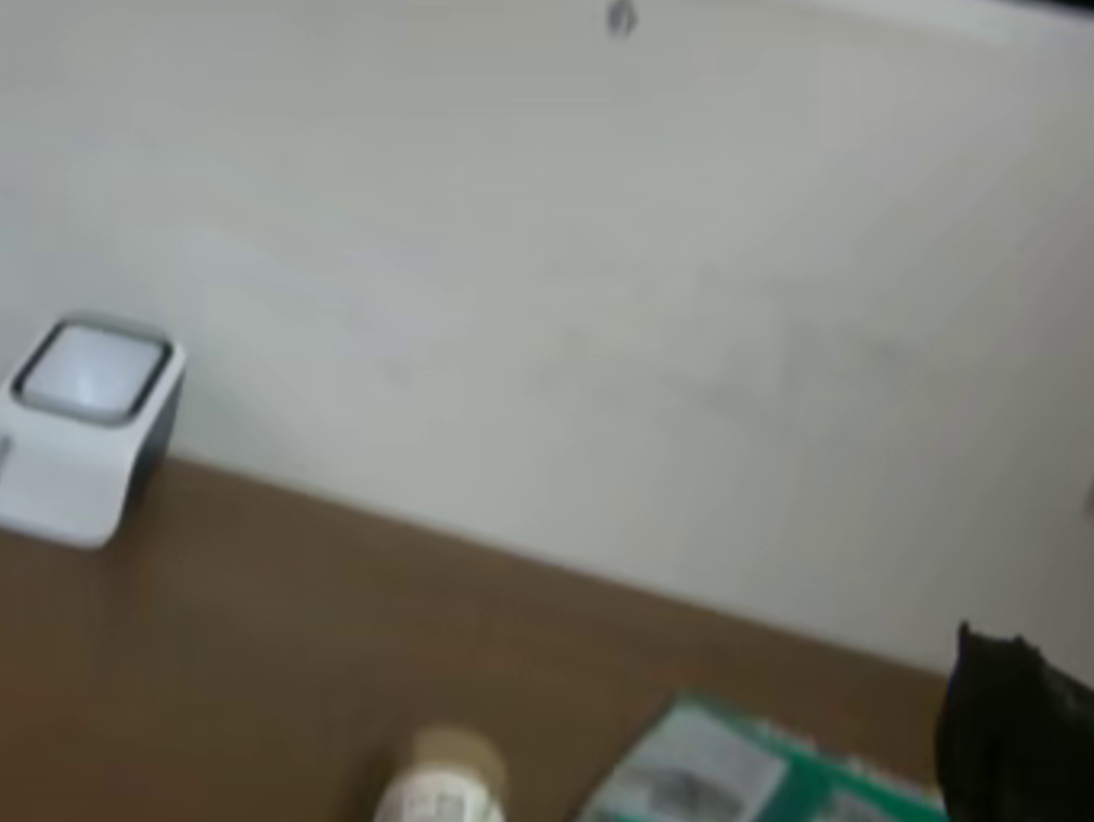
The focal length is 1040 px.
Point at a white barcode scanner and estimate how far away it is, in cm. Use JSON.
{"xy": [71, 426], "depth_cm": 55.2}
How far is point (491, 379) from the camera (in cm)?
64.4
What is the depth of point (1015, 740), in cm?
8.1
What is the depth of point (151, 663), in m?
0.483
